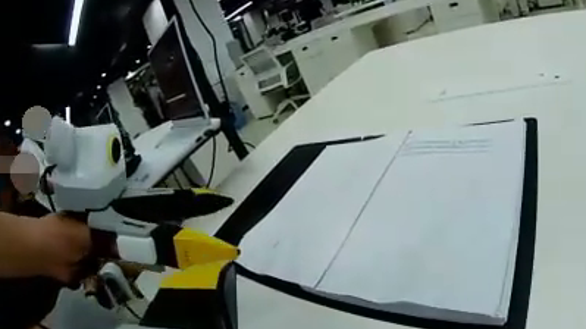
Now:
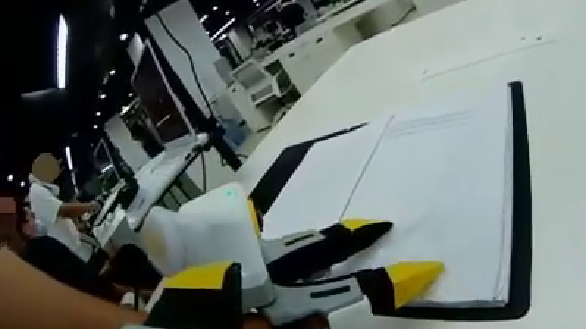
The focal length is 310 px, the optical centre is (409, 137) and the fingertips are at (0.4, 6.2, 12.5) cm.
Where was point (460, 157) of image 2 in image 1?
[473, 184]
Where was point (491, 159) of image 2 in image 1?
[502, 190]
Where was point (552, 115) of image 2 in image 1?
[563, 155]
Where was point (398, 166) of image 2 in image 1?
[412, 184]
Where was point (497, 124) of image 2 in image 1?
[511, 157]
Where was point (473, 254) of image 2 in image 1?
[478, 274]
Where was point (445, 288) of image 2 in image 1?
[450, 301]
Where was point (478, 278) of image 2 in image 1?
[481, 295]
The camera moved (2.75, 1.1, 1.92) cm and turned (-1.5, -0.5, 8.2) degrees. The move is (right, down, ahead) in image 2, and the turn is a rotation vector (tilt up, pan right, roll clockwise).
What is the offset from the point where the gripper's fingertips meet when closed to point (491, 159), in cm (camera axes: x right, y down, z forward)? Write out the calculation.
Match in image 1: (502, 190)
Lens distortion: too large to triangulate
Estimated depth ~ 29.8 cm
Right of the camera ~ 8.1 cm
Down from the camera ~ 2.1 cm
From the fingertips = (right, down, depth) - fingertips = (8.1, 2.1, 29.8) - (0.4, 6.2, 12.5) = (7.7, -4.1, 17.3) cm
Between the fingers? no
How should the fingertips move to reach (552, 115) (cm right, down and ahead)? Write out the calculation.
Match in image 1: (563, 155)
Lens distortion: too large to triangulate
Estimated depth ~ 32.1 cm
Right of the camera ~ 16.1 cm
Down from the camera ~ -2.5 cm
From the fingertips = (right, down, depth) - fingertips = (16.1, -2.5, 32.1) - (0.4, 6.2, 12.5) = (15.7, -8.7, 19.6) cm
Between the fingers? no
